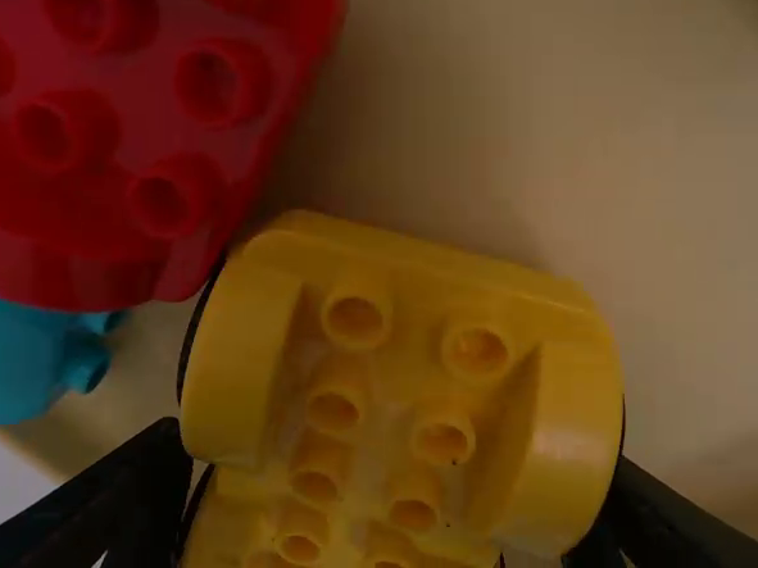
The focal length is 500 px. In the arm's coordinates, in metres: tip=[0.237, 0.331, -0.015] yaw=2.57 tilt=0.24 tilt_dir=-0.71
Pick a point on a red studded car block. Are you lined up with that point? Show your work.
Red studded car block: pixel (121, 92)
Spot straight below the gripper: (361, 446)
Gap right in the image ≈ -0.027 m
Gap up in the image ≈ 0.065 m
Image right, in the arm's axes = (cos(yaw), sin(yaw)) = (cos(2.57), sin(2.57)) = (-0.841, 0.541)
Image up, in the arm's axes = (-sin(yaw), cos(yaw)) = (-0.541, -0.841)
Move = gap right × image right + gap up × image up = -0.027 × (-0.841, 0.541) + 0.065 × (-0.541, -0.841) = (-0.012, -0.069) m
Goal = tip + move = (0.237, 0.331) + (-0.012, -0.069) = (0.225, 0.262) m
Length of the move = √((-0.012)² + (-0.069)²) = 0.070 m
Lined up (within 0.02 m)? 0.070 ≥ 0.02, so no
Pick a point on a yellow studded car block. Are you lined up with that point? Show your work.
Yellow studded car block: pixel (403, 401)
Spot straight below the gripper: (361, 446)
Gap right in the image ≈ 0.010 m
Gap up in the image ≈ 0.024 m
Image right, in the arm's axes = (cos(yaw), sin(yaw)) = (cos(2.57), sin(2.57)) = (-0.841, 0.541)
Image up, in the arm's axes = (-sin(yaw), cos(yaw)) = (-0.541, -0.841)
Move = gap right × image right + gap up × image up = 0.010 × (-0.841, 0.541) + 0.024 × (-0.541, -0.841) = (-0.021, -0.015) m
Goal = tip + move = (0.237, 0.331) + (-0.021, -0.015) = (0.216, 0.316) m
Length of the move = √((-0.021)² + (-0.015)²) = 0.026 m
Lined up (within 0.02 m)? 0.026 ≥ 0.02, so no
